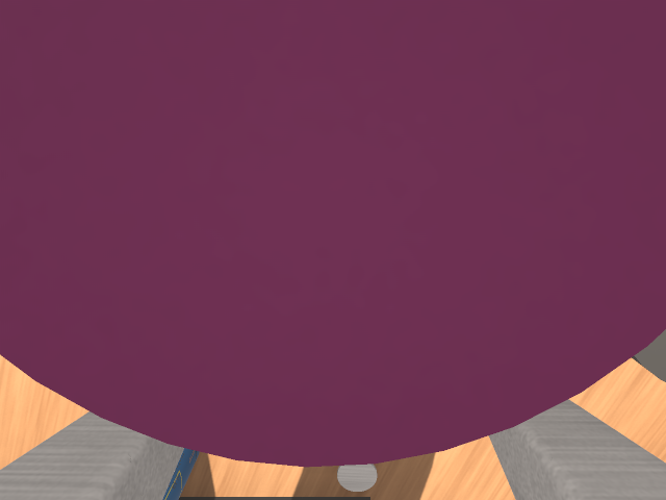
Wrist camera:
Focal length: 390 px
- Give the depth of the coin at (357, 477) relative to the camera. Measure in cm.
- 21.1 centimetres
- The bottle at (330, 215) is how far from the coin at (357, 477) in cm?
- 23.6 centimetres
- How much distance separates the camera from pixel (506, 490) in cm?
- 21.4 centimetres
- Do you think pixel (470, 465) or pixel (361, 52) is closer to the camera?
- pixel (361, 52)
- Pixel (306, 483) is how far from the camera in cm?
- 21.6 centimetres
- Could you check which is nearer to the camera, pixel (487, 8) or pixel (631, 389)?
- pixel (487, 8)
